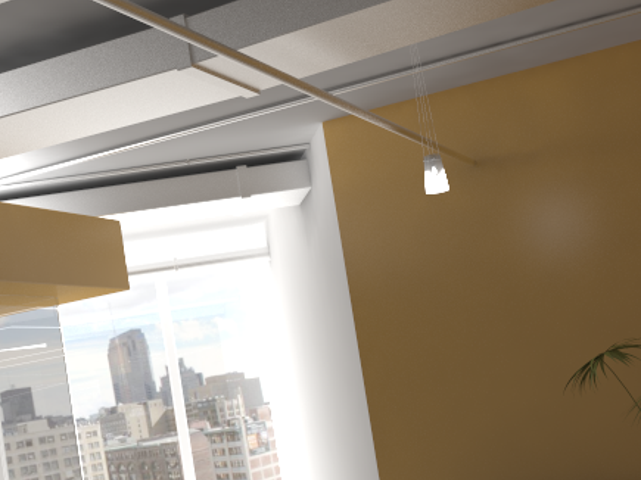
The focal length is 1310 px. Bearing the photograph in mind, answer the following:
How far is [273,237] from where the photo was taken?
17.1 meters

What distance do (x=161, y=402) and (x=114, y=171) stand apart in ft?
24.7

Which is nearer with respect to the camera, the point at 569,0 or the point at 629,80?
the point at 569,0

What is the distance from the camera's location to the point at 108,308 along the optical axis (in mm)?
19956

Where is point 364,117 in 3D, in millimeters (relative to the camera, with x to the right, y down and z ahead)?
(299, -848, 9222)

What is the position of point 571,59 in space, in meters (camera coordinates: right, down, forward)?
(2.15, -1.55, 11.69)

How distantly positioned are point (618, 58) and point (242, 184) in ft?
13.0

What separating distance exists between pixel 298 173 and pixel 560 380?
3648 mm

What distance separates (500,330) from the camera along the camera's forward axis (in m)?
11.7

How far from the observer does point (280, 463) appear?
785 inches

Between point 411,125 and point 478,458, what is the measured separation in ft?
10.1

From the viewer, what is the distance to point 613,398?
447 inches

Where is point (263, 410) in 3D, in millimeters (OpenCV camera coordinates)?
(-885, 2626, 20043)

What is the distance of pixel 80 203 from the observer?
13.2 m

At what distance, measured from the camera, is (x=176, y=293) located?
2014cm

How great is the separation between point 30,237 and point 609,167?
505 cm

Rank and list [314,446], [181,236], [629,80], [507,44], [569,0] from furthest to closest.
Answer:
[181,236] > [314,446] > [629,80] > [507,44] > [569,0]

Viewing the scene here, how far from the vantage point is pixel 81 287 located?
1211 centimetres

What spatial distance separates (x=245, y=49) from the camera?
8.03 metres

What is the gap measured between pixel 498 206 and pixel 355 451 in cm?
298

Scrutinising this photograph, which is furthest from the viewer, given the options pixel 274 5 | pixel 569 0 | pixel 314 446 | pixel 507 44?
pixel 314 446

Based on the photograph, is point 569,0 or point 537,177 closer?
point 569,0

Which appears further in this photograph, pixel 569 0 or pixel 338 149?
pixel 338 149
